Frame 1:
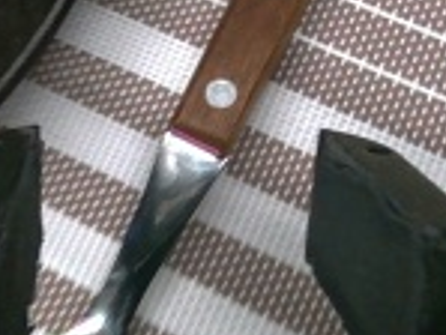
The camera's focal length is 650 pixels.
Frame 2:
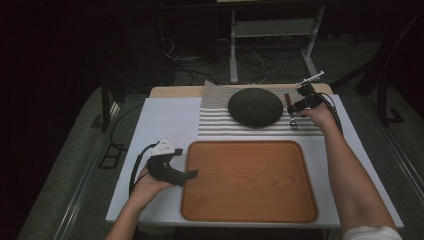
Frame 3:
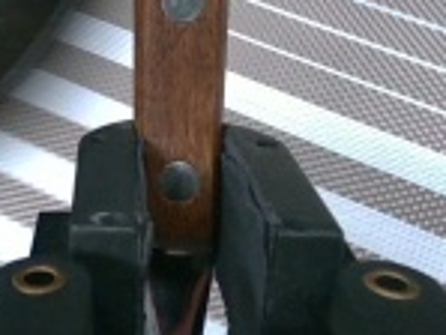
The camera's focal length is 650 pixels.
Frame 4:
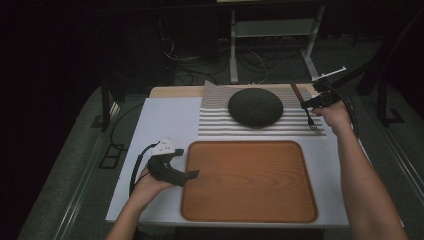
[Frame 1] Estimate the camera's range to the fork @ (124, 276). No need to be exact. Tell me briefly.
The fork @ (124, 276) sits about 13 cm away.
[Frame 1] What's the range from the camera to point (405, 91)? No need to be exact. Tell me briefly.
Close to 15 cm.
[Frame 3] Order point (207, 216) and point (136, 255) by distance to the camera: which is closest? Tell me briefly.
Point (136, 255) is closer.
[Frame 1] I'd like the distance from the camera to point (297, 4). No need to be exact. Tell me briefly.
It's 14 cm away.
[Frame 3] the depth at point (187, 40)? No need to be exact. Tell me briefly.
Somewhere near 8 cm.
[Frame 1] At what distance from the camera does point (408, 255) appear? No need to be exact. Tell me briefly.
8 cm from the camera.
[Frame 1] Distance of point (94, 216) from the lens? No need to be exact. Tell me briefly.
It's about 13 cm away.
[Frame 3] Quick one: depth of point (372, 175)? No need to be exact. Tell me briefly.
Roughly 19 cm from the viewpoint.
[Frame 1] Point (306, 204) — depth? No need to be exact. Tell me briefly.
Roughly 14 cm.
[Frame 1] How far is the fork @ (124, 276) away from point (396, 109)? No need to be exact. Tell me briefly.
It comes to 7 cm.
